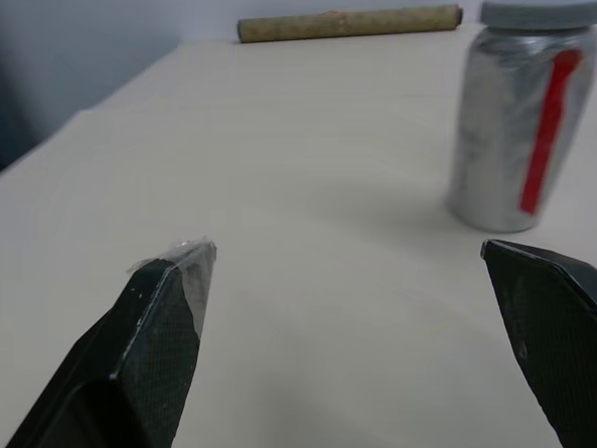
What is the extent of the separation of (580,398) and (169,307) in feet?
0.23

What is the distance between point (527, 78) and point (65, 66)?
92.0cm

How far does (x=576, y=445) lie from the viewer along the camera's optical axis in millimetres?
65

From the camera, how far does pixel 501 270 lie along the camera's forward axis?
9.0 cm

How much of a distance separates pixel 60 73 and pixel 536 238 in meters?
0.94

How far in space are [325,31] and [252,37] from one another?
0.13 metres

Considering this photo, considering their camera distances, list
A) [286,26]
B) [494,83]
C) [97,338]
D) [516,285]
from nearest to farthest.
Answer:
[97,338]
[516,285]
[494,83]
[286,26]

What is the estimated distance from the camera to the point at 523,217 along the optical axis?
20.4 cm

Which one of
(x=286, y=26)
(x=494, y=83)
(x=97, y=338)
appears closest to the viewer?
(x=97, y=338)

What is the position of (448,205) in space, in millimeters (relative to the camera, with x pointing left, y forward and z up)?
(-87, 230, 11)

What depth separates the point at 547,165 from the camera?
0.19 meters

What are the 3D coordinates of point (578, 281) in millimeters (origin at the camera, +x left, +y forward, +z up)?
(-48, 67, -10)

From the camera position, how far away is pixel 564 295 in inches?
2.69

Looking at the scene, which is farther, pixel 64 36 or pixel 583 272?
pixel 64 36

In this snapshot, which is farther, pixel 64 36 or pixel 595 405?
pixel 64 36

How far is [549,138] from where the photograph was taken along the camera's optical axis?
180mm

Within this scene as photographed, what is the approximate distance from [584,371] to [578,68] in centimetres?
15.3

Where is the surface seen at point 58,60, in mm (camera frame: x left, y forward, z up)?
(495, 826, 338)

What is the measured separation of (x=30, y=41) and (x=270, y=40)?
51.5cm

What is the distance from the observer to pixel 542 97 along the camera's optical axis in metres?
0.17

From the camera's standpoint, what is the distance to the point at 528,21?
0.16 meters

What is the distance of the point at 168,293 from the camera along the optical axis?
72 mm
